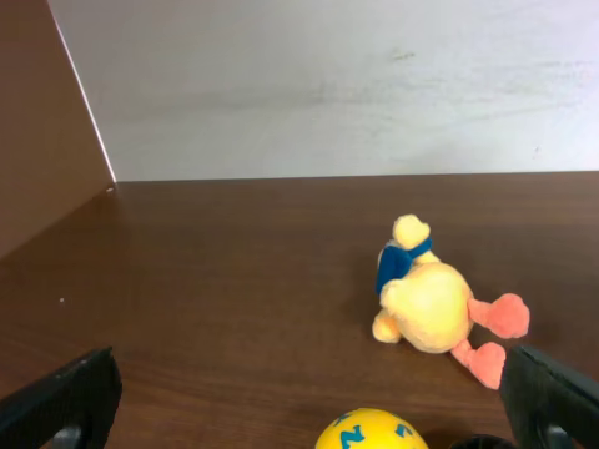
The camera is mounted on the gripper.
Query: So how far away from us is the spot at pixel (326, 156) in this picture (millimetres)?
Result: 638 millimetres.
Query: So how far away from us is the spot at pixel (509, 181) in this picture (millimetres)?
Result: 549 millimetres.
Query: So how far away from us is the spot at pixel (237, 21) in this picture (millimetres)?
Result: 568 millimetres.
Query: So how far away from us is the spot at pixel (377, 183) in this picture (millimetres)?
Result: 602 millimetres.
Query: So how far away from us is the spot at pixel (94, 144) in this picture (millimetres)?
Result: 719 millimetres.
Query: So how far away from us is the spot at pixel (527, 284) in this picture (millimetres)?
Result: 363 millimetres.
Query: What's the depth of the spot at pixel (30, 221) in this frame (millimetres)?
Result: 601 millimetres.
